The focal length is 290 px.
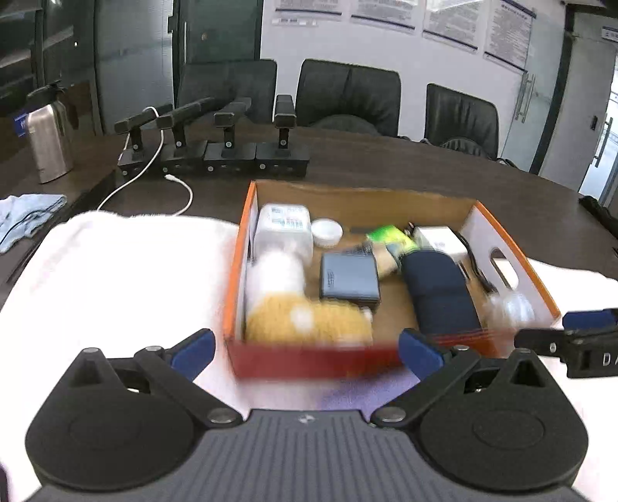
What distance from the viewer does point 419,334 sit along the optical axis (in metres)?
0.124

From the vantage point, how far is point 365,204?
14.32 inches

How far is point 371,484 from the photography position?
3.8 centimetres

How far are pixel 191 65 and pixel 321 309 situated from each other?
1.418m

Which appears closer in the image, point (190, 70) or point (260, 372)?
point (260, 372)

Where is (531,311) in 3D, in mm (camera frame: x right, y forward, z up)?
(225, 226, -52)

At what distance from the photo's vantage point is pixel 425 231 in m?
0.359

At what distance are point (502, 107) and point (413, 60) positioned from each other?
108.3 cm

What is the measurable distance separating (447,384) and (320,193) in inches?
11.99

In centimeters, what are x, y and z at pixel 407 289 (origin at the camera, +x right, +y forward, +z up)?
(11.2, 31.5, -3.4)

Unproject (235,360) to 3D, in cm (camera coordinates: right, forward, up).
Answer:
(-5.1, 18.9, -7.1)

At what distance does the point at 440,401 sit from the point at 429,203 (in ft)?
1.152

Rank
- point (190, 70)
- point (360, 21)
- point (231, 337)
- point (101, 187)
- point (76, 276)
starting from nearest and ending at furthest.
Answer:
point (231, 337), point (76, 276), point (101, 187), point (190, 70), point (360, 21)

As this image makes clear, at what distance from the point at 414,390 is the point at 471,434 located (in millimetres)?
25

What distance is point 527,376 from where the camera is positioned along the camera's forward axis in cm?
6.9

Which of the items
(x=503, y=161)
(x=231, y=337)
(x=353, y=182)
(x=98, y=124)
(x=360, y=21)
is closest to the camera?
(x=231, y=337)

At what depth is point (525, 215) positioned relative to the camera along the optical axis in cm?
53.3

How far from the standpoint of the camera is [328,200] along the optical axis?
358mm

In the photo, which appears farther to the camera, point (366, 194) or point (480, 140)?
point (480, 140)

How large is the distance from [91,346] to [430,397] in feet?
0.964

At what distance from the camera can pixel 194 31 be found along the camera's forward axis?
6.438 feet

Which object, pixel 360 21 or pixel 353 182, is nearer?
pixel 353 182

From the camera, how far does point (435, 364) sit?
0.327ft
